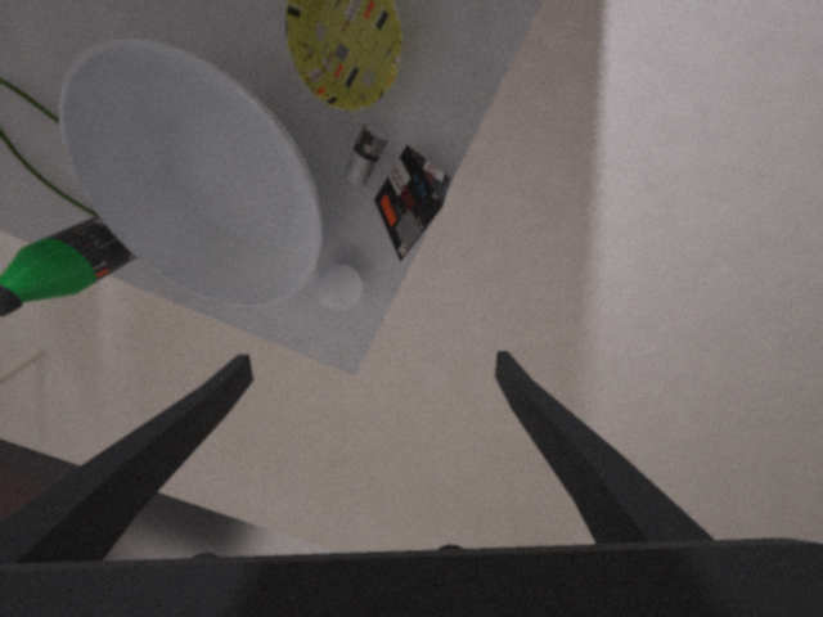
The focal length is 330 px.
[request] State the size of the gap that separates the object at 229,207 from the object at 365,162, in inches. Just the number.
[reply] 1.3
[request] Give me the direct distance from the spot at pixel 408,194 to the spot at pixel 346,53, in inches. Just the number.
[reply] 5.0
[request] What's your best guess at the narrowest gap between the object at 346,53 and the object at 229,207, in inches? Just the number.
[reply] 1.4
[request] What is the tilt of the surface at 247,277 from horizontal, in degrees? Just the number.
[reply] 51
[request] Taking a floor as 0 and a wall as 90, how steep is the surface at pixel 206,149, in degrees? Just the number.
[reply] 0
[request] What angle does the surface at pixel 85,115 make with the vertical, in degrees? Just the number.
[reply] 24
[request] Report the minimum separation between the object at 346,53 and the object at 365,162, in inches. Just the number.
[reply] 0.6
